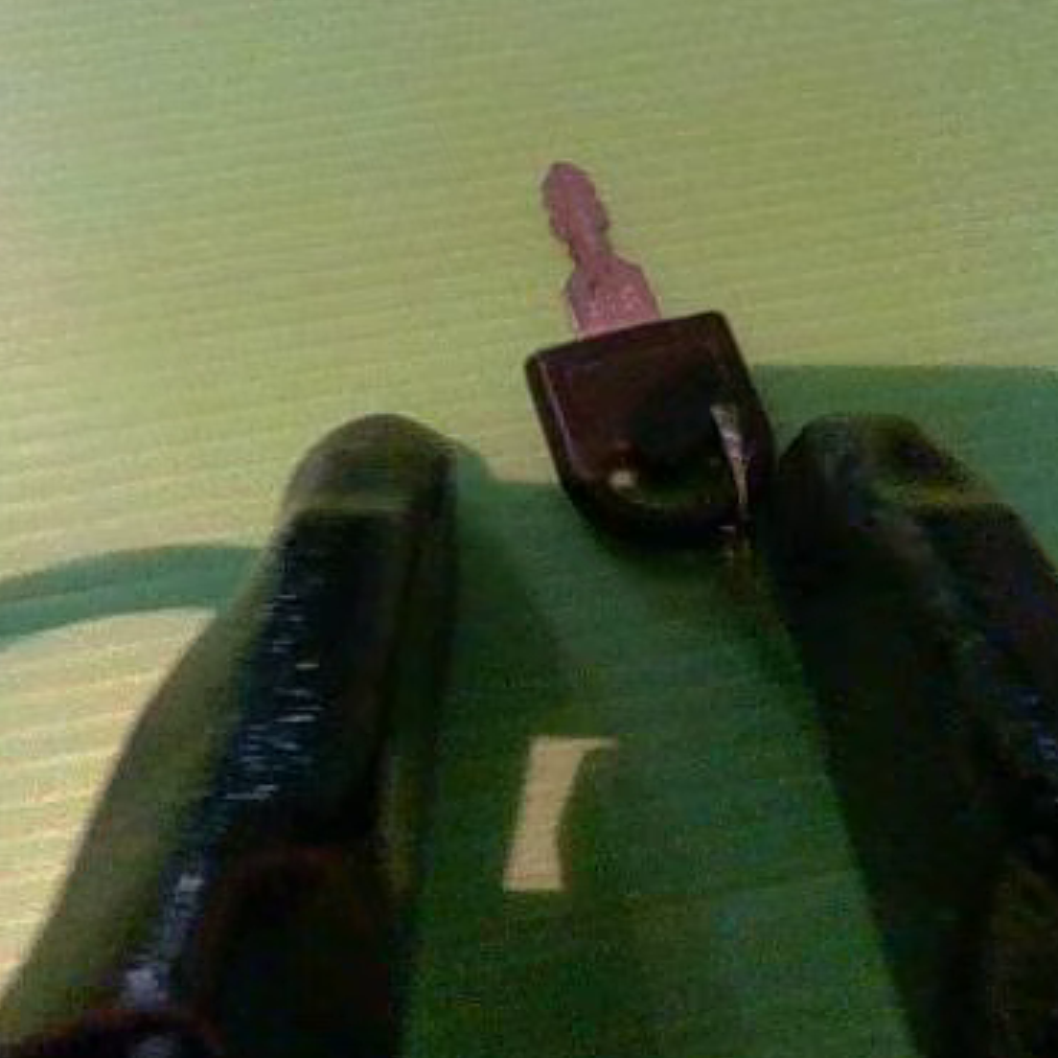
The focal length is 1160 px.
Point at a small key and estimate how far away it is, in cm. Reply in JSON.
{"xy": [639, 415], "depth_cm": 10.9}
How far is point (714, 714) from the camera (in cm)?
10.1
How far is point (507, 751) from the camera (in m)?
0.100
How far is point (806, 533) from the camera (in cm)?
9.8
